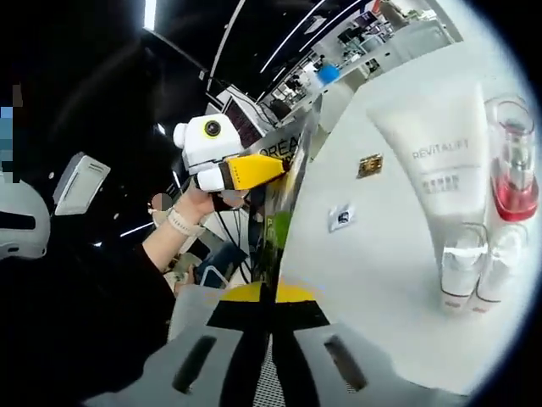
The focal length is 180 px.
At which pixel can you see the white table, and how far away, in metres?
(382, 279), 0.172 metres

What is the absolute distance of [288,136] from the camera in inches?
4.52

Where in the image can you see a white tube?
(432, 156)

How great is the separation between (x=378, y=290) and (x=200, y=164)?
26.5 cm

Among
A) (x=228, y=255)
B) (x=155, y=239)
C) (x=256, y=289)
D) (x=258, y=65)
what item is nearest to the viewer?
(x=256, y=289)

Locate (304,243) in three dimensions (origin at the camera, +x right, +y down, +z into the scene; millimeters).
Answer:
(71, 82, 350)

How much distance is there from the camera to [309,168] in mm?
595

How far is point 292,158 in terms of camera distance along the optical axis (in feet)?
0.369

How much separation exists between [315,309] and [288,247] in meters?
0.316

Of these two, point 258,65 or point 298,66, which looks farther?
point 298,66

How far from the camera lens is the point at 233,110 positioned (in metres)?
0.561

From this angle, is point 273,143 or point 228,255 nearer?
point 273,143

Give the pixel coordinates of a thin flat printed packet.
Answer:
[288, 199]

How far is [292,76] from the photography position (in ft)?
13.959

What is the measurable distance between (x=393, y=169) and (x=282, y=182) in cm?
27.2

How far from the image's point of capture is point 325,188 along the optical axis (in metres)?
0.429

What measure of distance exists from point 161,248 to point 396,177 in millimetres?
432

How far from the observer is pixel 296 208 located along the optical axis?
480mm

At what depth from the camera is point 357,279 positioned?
202mm

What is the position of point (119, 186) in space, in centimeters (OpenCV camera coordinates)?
(-324.6, -36.7, 286.8)
